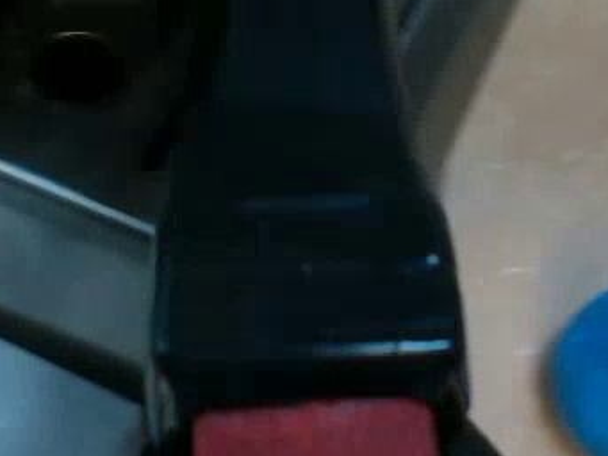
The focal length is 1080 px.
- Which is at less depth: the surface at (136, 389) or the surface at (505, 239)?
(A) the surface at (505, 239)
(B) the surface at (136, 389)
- (B) the surface at (136, 389)
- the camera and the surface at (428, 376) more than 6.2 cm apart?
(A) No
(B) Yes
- (B) Yes
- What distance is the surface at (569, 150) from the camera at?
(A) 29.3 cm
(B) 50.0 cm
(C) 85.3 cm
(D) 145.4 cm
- (A) 29.3 cm
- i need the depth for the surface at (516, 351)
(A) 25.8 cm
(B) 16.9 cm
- (A) 25.8 cm
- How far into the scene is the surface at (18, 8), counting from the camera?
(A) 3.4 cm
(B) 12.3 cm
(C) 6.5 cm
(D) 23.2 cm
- (D) 23.2 cm
